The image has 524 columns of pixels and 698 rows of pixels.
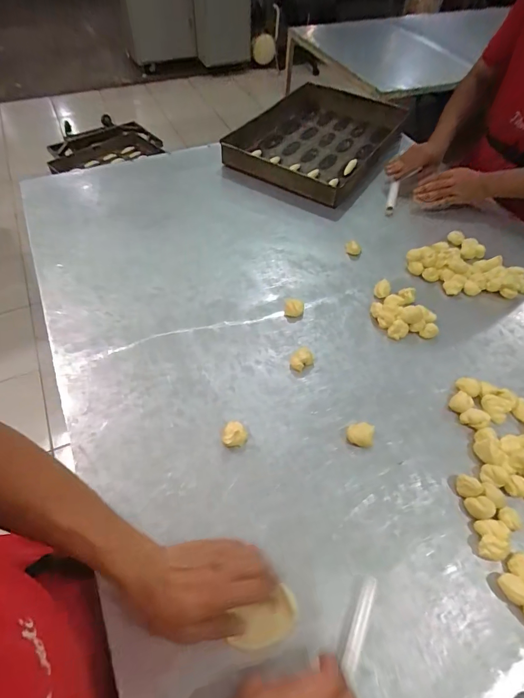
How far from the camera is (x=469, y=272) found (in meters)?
0.77

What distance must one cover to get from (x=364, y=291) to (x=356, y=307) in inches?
1.88

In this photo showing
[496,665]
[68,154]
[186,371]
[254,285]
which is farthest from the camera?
[68,154]

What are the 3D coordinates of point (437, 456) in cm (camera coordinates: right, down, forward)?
(26.6, 16.4, 56.9)

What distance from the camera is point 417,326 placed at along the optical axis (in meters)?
0.70

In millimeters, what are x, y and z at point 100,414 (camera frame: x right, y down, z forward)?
(-256, 104, 596)

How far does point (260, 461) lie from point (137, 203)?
0.71 m

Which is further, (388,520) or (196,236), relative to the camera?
(196,236)

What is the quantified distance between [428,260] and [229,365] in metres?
0.47

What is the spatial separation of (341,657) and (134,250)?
0.79m

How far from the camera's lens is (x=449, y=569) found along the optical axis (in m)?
0.48

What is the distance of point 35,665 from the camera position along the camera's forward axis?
25.0cm

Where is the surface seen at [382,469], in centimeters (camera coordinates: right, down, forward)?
(18.1, 18.0, 55.9)

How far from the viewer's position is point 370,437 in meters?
0.58

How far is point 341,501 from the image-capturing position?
0.53 metres

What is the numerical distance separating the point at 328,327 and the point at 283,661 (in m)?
0.50

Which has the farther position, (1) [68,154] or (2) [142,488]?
(1) [68,154]

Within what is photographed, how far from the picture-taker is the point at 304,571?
47.8cm

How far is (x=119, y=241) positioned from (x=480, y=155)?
3.452ft

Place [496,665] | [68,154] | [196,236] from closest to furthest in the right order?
[496,665]
[196,236]
[68,154]

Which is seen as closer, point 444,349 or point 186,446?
point 186,446

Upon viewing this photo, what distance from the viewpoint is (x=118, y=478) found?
1.745 ft

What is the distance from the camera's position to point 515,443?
0.57 m
